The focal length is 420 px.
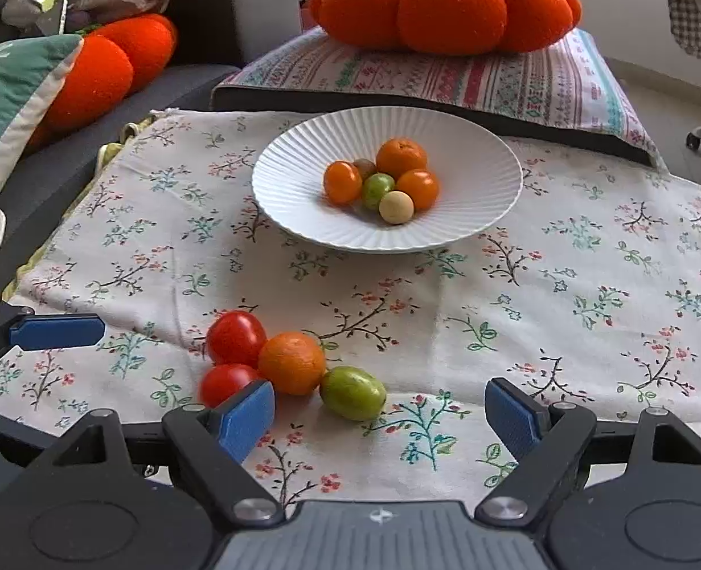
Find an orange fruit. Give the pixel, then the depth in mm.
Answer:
(291,362), 220 mm

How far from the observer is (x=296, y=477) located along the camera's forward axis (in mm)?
200

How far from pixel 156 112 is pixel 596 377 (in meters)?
0.56

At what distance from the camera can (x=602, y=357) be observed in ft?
0.75

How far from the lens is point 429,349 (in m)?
0.24

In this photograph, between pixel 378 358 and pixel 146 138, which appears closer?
pixel 378 358

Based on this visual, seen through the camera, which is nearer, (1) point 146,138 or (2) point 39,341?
(2) point 39,341

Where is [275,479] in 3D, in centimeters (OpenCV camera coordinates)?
(-4.0, 10.0, 20.0)

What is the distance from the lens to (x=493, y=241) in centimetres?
31.3

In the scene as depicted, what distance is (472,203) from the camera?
0.31 meters

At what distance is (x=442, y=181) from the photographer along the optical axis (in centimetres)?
34.5

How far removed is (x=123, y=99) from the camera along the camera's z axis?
1.680ft

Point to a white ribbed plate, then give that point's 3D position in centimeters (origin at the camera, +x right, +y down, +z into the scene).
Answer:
(462, 150), at (9.8, -11.9, 35.2)

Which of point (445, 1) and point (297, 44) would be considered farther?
point (297, 44)

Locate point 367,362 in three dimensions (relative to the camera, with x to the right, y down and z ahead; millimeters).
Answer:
(9, 45, 245)

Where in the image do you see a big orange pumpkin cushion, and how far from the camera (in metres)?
[445,4], 0.365 metres

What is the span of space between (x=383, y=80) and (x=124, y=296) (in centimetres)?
35.1

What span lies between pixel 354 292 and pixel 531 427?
0.20 meters

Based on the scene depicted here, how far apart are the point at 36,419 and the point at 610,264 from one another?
440 mm

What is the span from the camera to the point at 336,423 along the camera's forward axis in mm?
220

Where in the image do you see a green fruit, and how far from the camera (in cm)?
(353, 392), 21.0 cm
